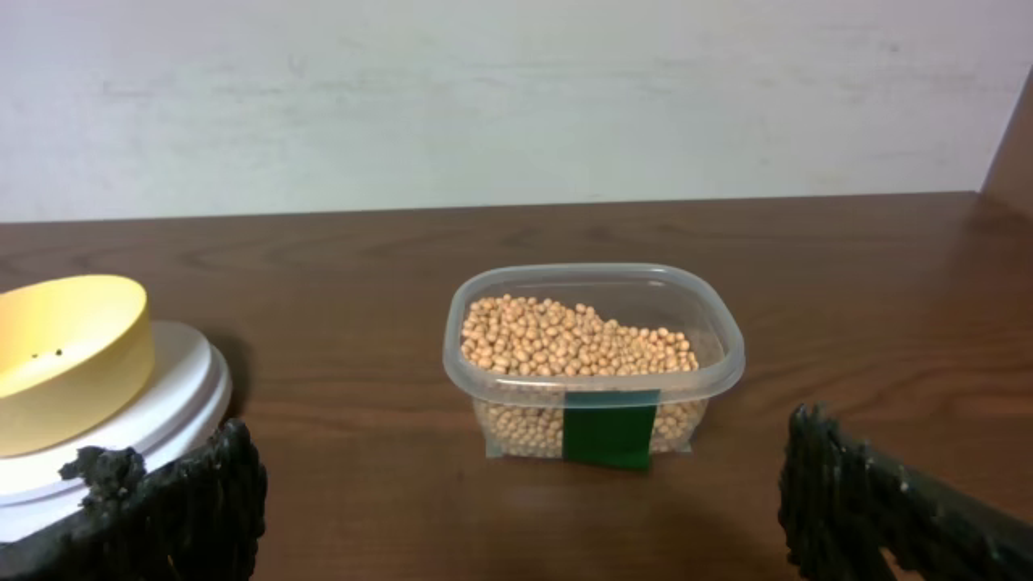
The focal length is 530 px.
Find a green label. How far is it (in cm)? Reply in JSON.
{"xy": [607, 433], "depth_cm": 26.9}
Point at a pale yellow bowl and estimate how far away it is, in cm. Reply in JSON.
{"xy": [84, 333], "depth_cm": 32.2}
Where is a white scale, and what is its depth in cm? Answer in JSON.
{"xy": [163, 425], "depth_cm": 28.2}
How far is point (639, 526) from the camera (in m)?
0.261
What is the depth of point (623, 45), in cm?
51.6
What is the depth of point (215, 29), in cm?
50.2
